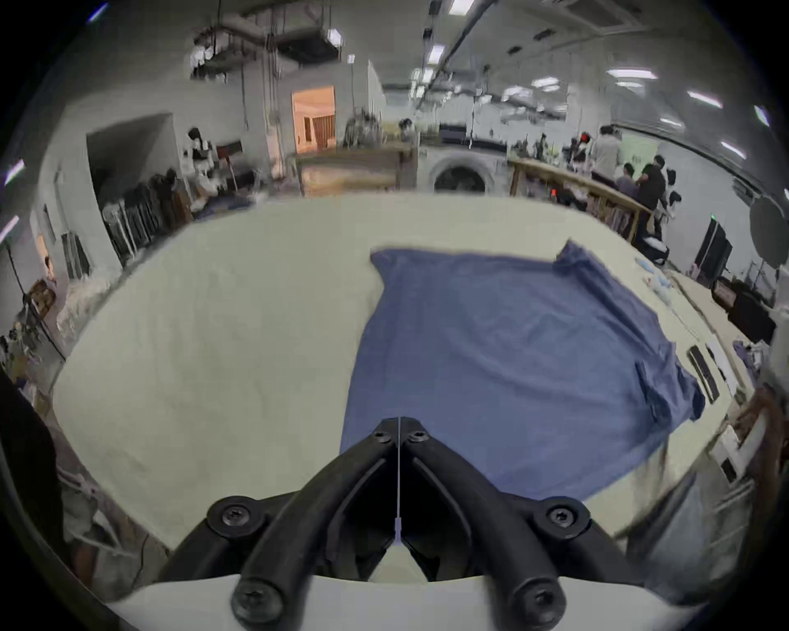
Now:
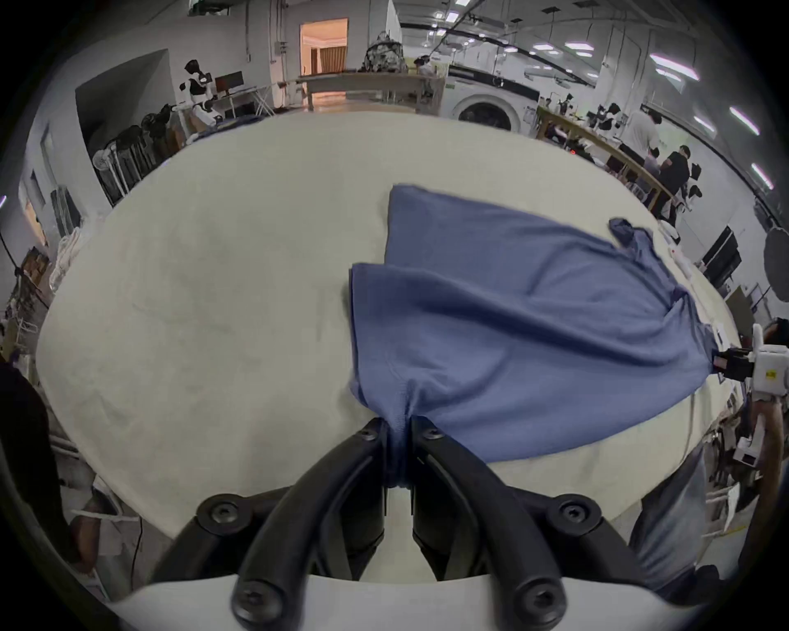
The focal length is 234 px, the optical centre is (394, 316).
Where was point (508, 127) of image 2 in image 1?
[482, 186]
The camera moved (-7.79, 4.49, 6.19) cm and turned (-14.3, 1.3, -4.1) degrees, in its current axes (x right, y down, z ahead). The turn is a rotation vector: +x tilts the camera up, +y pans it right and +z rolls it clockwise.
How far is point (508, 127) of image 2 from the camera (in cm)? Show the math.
Match in image 1: (482, 186)
Lens distortion: too large to triangulate
Depth by eye ≈ 103.6 cm
